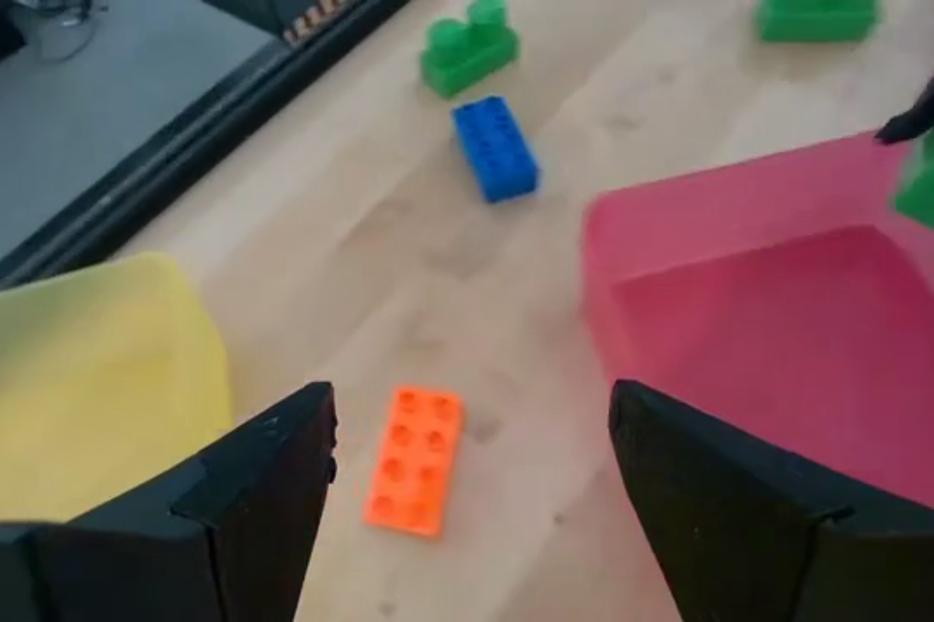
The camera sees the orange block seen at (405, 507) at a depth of 9.3 inches.
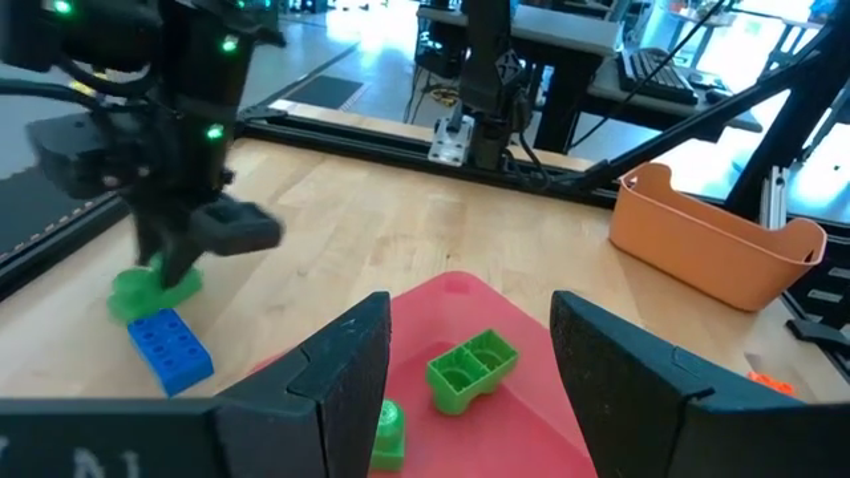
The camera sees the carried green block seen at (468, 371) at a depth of 11.9 inches.
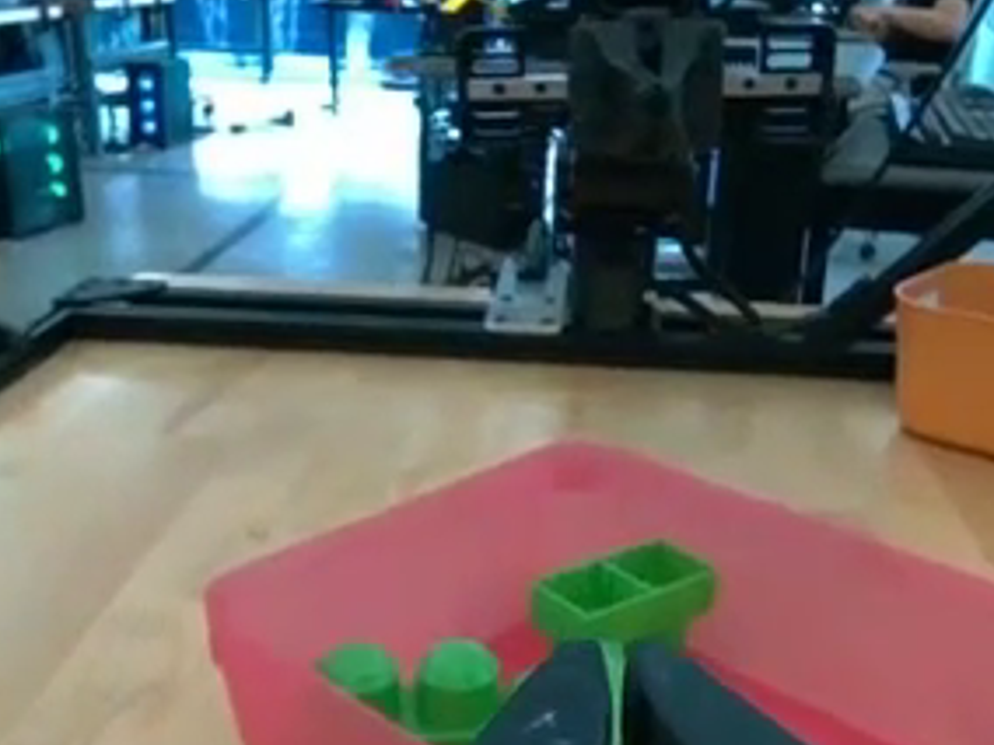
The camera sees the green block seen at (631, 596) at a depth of 15.8 inches.
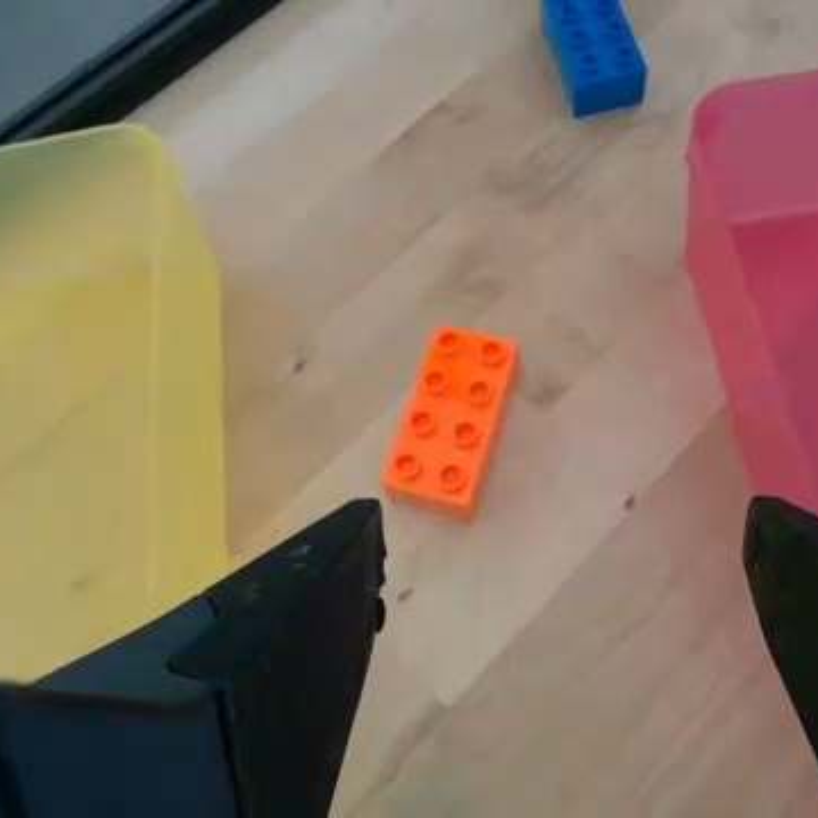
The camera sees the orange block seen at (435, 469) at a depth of 9.8 inches.
